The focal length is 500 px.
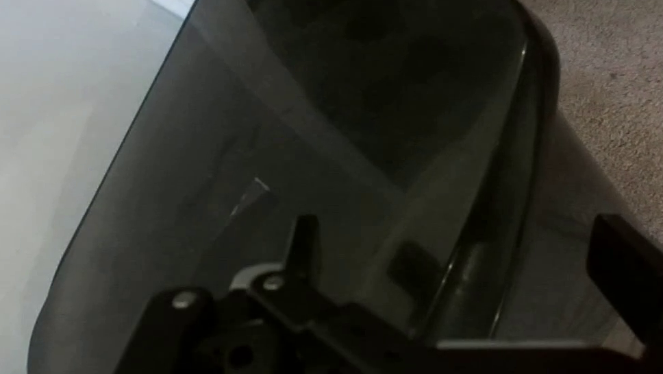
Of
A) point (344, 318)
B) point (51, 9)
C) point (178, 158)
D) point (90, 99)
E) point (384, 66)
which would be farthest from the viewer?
point (90, 99)

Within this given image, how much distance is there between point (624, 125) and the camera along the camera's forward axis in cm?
67.7

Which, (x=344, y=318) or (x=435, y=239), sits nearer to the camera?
(x=344, y=318)

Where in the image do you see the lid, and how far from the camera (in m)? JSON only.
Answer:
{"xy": [307, 125], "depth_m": 0.226}

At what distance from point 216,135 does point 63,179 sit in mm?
257

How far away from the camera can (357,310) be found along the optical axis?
97 millimetres

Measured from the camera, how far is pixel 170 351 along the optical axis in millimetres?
93

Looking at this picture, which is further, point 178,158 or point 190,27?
point 190,27

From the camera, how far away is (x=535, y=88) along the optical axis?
6.82 inches

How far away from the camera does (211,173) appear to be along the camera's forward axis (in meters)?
0.261

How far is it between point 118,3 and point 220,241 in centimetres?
28.8

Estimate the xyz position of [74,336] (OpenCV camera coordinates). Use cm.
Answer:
(-16.3, 9.5, 33.2)

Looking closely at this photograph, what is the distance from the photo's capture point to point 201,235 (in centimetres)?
25.0

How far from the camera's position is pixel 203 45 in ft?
1.029

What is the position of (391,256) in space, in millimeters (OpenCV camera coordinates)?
(22, 25, 184)

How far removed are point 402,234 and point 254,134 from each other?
0.328 feet

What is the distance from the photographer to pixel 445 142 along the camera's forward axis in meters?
0.182

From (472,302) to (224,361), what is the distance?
0.096 m
